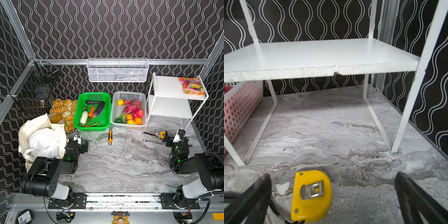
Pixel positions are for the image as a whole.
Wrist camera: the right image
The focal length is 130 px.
Wrist camera view: which way, up or down, to aim the gripper at the yellow tape measure at <310, 194>?
Answer: Down, in the image.
Depth reading at the yellow tape measure at <310, 194>?
Answer: Maybe 169 mm.
Figure out whether the yellow tape measure at <310, 194> lies left or right of the hand.
Answer: left
